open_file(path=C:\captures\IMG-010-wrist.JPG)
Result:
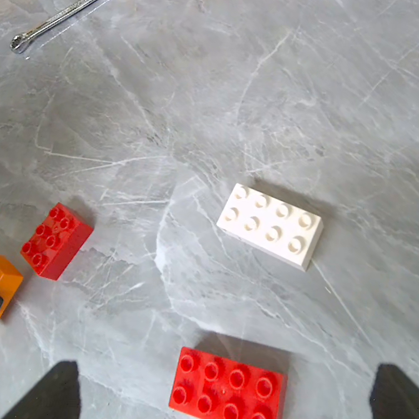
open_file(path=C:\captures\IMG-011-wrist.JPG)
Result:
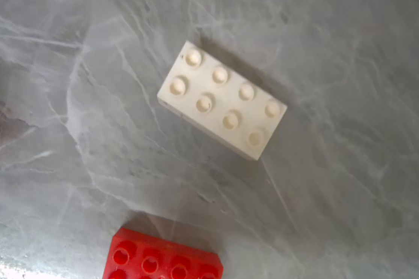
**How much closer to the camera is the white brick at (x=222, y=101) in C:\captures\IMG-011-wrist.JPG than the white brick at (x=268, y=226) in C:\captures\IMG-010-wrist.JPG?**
11.1 cm

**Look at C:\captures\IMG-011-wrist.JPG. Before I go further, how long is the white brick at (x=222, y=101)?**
6.4 cm

